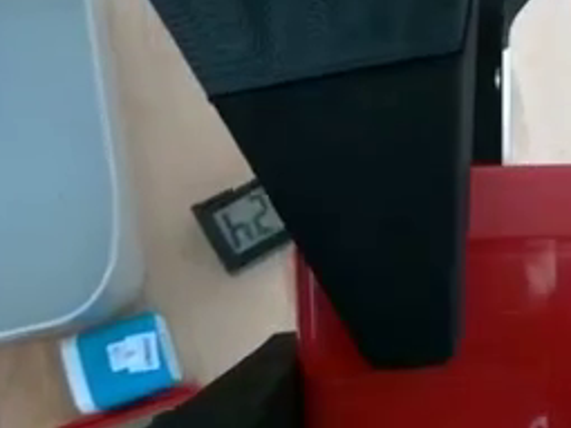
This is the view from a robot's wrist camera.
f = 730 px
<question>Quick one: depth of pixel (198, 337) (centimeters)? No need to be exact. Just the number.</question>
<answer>34</answer>
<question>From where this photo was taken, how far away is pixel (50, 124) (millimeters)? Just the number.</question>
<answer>363</answer>
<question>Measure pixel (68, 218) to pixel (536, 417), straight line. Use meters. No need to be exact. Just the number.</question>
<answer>0.30</answer>
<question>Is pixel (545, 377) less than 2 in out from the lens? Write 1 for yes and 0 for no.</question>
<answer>0</answer>
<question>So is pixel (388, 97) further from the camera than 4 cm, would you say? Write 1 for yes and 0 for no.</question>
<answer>1</answer>
